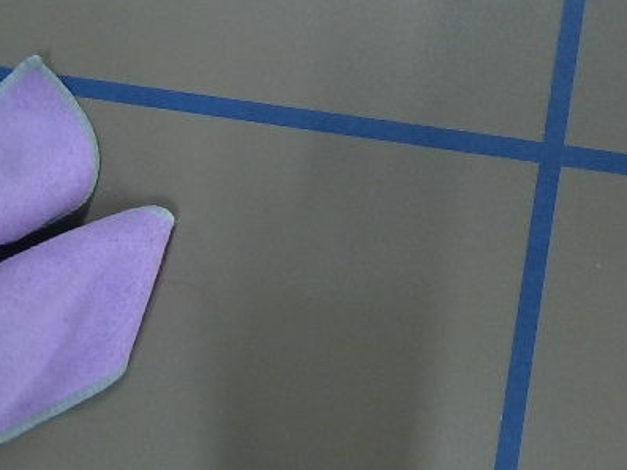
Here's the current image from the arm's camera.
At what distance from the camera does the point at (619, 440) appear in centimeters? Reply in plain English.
Depth: 32.2 cm.

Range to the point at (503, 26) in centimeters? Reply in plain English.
33.9 cm, roughly.

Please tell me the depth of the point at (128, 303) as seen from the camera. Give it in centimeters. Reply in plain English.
About 35.3 cm.

